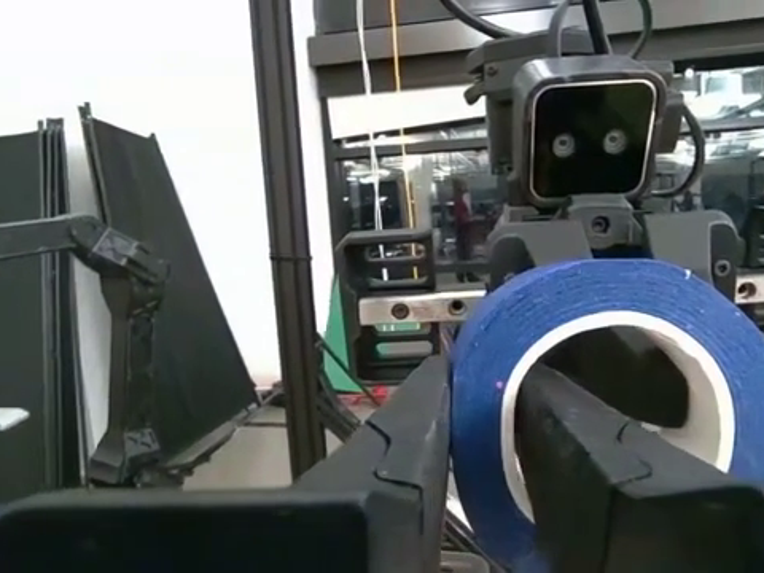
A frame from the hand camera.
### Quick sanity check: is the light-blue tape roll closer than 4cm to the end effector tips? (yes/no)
yes

